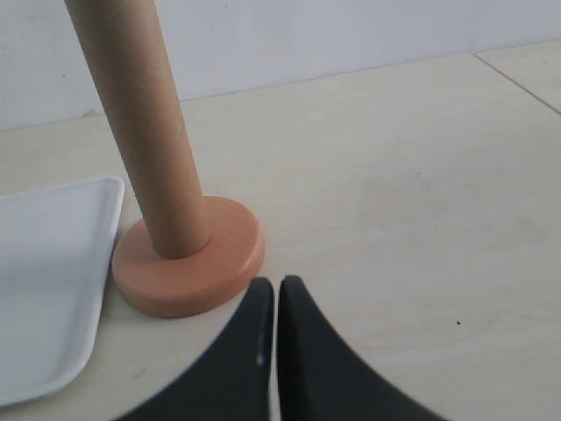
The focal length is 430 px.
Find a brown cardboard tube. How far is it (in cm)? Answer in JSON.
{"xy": [119, 32], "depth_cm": 24.6}
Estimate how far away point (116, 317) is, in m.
0.341
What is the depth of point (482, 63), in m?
0.650
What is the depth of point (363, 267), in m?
0.344
